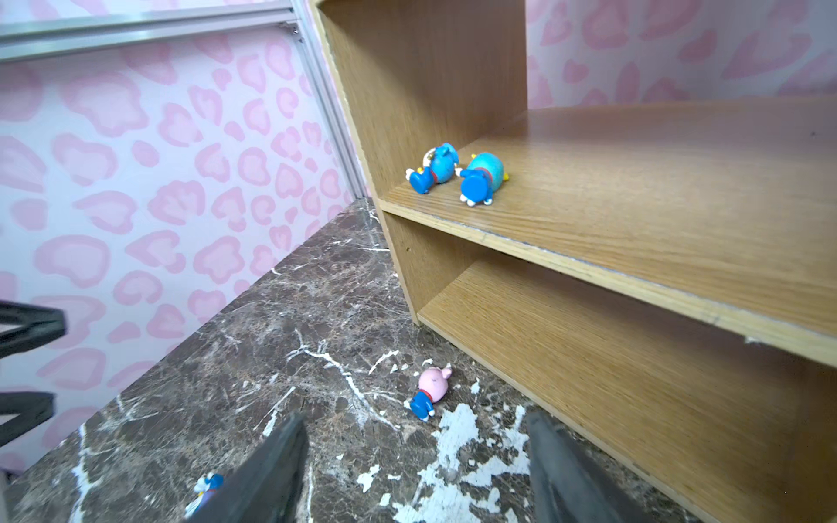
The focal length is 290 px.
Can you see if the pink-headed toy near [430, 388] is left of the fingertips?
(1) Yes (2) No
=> (2)
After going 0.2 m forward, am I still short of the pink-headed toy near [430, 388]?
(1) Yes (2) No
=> (2)
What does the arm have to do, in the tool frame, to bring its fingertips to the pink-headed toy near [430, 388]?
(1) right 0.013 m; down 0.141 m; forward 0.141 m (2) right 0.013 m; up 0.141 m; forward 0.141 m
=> (1)
